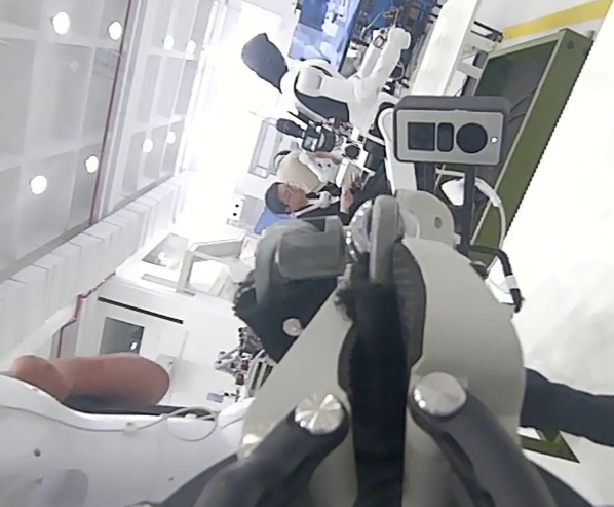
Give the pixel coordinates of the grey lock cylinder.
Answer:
(306,254)

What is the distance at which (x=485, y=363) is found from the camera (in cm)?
9.6

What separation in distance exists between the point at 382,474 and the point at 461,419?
5.2 cm

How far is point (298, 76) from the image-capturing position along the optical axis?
2.221 meters

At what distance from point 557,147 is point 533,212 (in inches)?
3.13

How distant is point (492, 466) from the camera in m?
0.071

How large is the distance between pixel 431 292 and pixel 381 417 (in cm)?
3.8

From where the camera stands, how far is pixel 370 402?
122mm

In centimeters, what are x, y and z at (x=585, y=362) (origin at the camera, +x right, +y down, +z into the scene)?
(23.7, 9.3, 38.6)

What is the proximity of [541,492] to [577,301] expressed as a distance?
0.421 m

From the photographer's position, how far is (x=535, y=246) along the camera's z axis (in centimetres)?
53.1

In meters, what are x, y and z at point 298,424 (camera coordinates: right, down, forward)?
(-0.002, 0.030, 0.086)

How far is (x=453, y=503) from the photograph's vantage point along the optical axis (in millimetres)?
82

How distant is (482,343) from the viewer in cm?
9.8

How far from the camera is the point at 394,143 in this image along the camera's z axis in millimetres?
295
